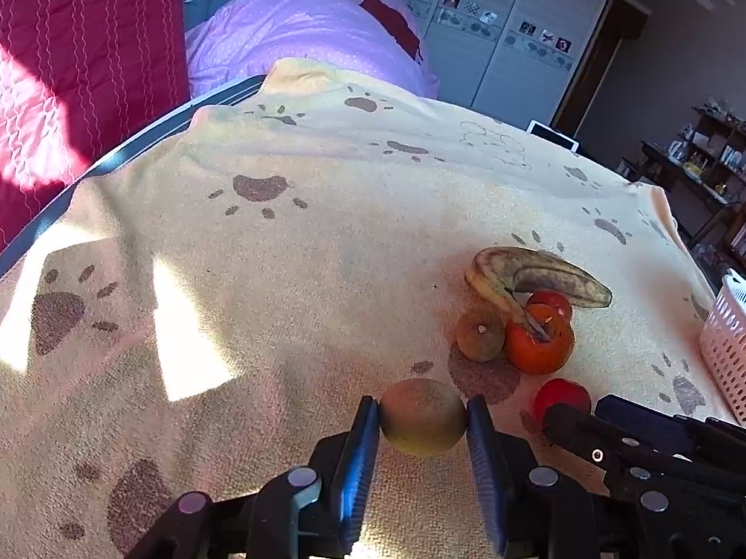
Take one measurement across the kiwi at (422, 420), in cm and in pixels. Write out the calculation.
Actual size ~ 2.6 cm
Opposite edges: (422, 378), (422, 456)
Size in pixels = 456 - 378 = 78 px
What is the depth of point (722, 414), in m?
0.237
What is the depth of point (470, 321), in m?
0.187
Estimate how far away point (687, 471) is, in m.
0.090
